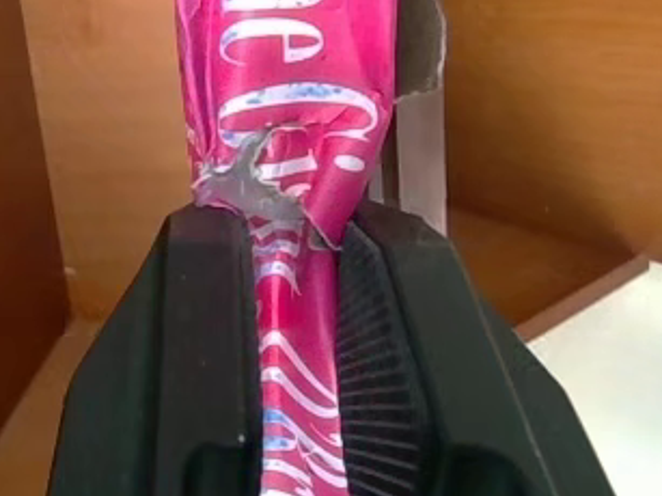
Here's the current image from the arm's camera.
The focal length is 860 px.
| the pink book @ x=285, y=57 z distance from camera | 9.2 cm |
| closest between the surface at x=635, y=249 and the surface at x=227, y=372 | The surface at x=227, y=372 |
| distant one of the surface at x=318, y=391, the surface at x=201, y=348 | The surface at x=318, y=391 |
